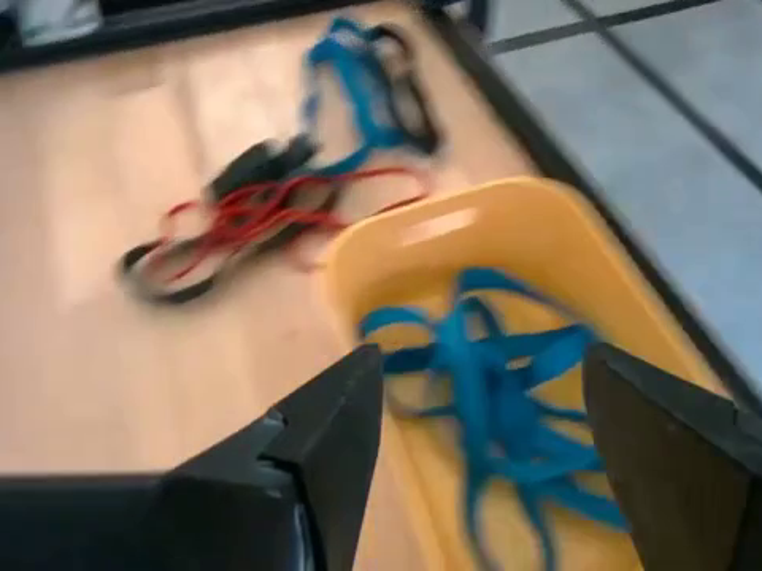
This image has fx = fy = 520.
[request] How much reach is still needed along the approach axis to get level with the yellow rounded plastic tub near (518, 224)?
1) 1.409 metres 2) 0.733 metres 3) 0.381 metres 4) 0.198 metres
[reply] 4
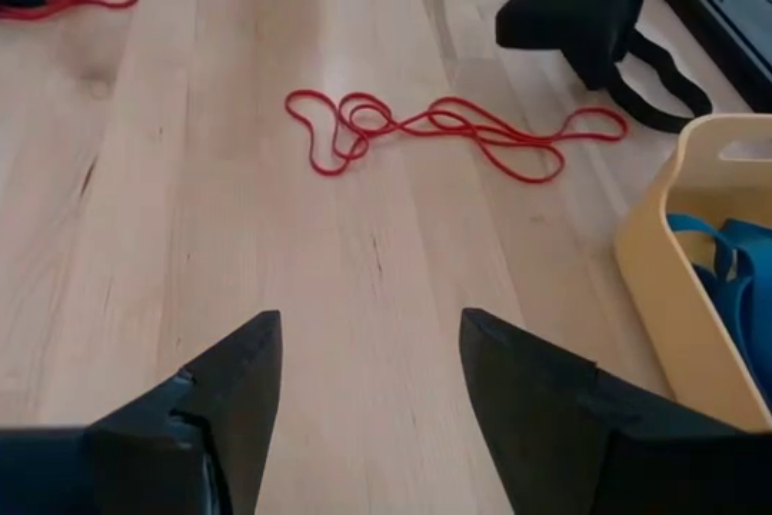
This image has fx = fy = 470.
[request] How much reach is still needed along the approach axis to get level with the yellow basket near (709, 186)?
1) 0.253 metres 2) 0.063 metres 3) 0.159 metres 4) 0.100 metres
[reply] 3
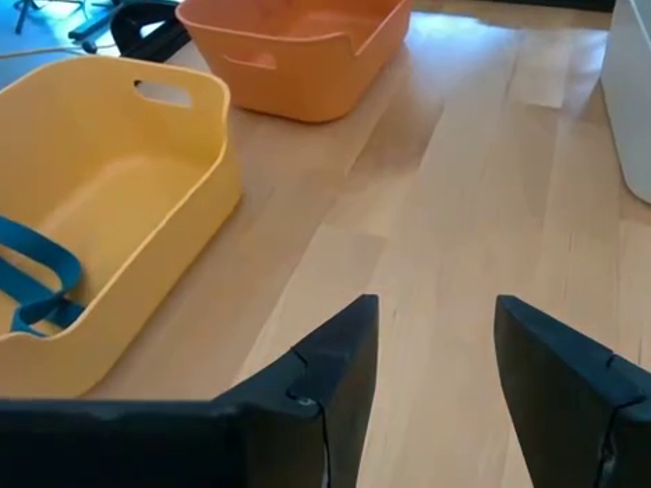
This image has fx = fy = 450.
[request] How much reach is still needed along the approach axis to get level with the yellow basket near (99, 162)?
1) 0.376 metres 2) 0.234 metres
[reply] 2
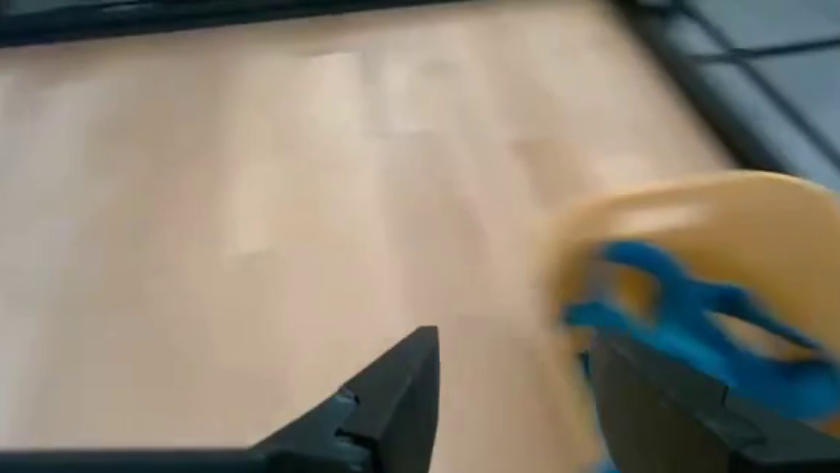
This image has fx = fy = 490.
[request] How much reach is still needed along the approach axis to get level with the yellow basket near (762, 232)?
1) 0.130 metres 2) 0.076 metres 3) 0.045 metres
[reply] 1
